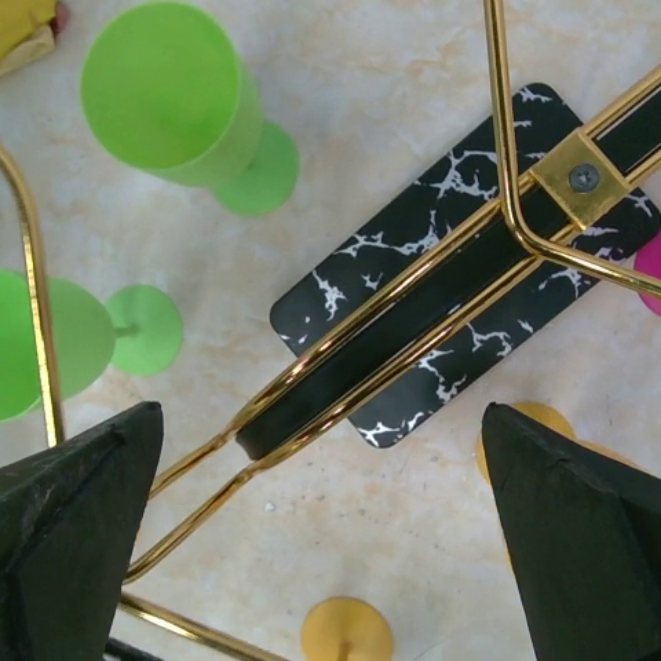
Counting only the direction the gripper points, the gold rack near (585, 210) is ahead of the jaw tips by 1.0 in.
Compared with the jaws, the gold rack near (585, 210) is off to the right.
